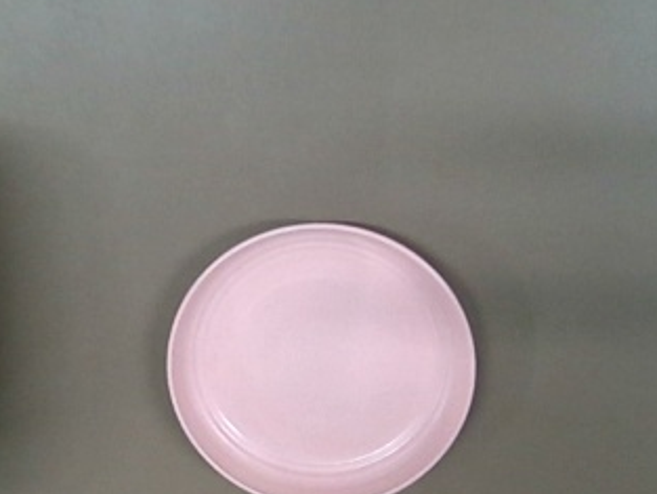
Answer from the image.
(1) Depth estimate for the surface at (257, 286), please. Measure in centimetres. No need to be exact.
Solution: 54 centimetres.
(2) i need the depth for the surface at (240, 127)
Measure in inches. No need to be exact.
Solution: 20 inches.
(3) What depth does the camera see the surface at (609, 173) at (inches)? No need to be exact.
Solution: 20 inches.
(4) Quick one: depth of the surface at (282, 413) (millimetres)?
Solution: 556 millimetres.
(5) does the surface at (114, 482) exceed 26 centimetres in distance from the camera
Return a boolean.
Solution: True
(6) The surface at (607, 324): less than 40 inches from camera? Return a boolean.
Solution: True
